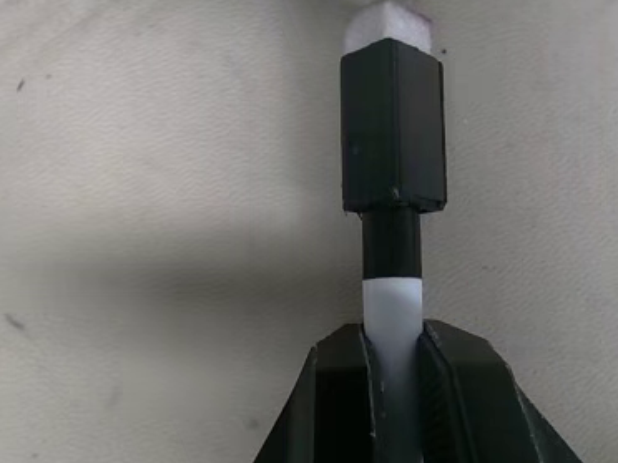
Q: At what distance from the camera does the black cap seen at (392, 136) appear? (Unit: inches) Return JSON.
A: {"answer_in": 4}
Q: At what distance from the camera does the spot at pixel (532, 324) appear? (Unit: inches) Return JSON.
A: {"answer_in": 4}
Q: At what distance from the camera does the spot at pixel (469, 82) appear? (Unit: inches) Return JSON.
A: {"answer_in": 4}
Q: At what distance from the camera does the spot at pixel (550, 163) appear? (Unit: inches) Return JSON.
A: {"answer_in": 4}
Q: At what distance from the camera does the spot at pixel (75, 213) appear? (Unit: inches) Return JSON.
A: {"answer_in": 4}
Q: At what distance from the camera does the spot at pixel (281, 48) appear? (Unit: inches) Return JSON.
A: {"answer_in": 5}
